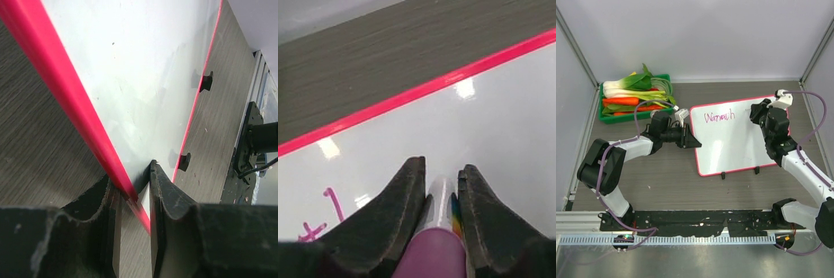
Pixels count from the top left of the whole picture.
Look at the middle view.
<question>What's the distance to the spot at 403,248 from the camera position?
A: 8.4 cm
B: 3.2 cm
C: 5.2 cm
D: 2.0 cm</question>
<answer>A</answer>
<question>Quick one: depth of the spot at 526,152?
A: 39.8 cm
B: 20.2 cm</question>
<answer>B</answer>
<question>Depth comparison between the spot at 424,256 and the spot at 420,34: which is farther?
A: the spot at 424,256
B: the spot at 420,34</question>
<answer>B</answer>
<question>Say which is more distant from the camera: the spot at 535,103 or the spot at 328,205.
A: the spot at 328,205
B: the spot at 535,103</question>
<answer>A</answer>
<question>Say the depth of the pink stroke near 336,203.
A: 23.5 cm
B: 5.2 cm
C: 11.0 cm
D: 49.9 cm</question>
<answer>A</answer>
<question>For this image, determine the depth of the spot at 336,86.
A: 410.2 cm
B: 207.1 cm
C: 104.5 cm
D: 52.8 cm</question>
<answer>D</answer>
